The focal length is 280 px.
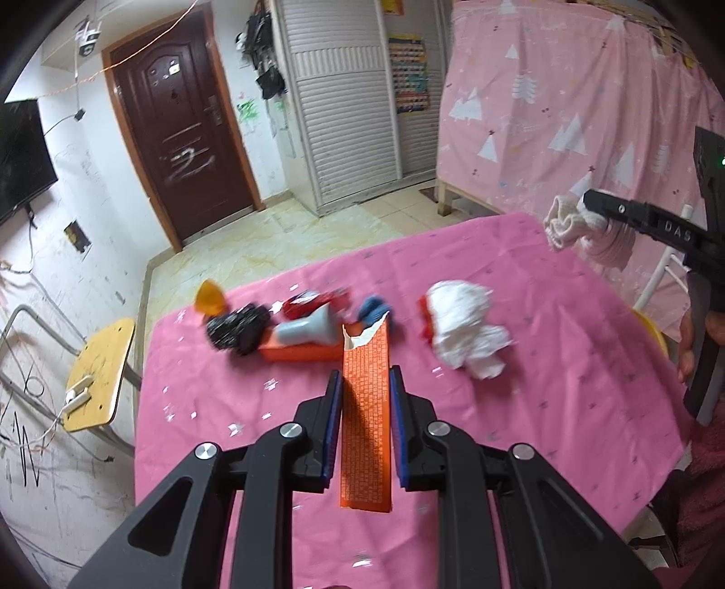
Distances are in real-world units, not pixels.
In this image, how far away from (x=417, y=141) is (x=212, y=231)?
76.27 inches

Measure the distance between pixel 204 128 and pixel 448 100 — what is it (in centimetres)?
179.9

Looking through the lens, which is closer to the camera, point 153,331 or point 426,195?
point 153,331

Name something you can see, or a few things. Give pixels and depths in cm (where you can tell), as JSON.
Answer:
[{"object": "black bag", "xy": [238, 328], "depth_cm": 23.5}, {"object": "red wrapper", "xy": [312, 301], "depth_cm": 22.7}, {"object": "torn orange box", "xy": [366, 417], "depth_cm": 10.1}, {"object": "white tissue wad", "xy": [466, 326], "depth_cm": 18.8}, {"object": "yellow chair", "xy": [97, 367]}, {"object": "pink table", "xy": [543, 385], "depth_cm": 19.7}]

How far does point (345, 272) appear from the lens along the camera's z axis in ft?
1.060

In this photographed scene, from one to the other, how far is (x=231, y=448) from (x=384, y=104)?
7.059ft

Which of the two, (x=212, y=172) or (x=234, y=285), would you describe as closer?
(x=234, y=285)

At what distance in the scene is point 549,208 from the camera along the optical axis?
1.083 m

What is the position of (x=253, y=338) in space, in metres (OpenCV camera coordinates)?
(-0.100, 0.027, 0.236)

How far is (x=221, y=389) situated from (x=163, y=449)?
91 mm

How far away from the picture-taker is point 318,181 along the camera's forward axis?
5.868 feet

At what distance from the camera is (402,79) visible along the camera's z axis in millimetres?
1568

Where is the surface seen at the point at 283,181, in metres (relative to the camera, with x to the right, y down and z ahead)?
(-0.722, -1.133, 2.228)

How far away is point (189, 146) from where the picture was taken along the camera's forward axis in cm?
160.1

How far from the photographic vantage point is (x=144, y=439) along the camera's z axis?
7.62 inches

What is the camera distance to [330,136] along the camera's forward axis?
160.3cm

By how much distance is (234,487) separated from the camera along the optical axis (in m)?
0.061

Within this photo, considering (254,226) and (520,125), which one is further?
(254,226)
